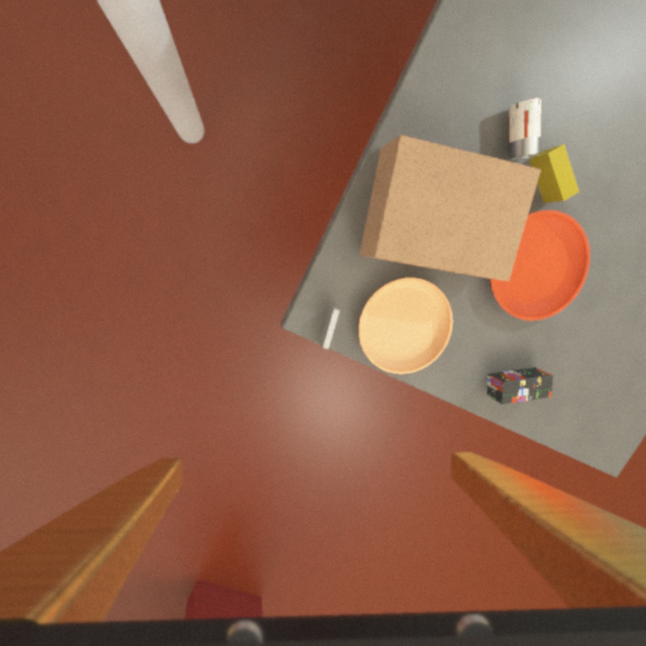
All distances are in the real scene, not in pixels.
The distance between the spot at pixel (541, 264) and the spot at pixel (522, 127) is 7.3 in.
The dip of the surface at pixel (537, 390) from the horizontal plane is 0°.
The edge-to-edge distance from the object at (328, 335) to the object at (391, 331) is 1.2 in.
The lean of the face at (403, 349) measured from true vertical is 90°.
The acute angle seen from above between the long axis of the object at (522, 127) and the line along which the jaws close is 83°.
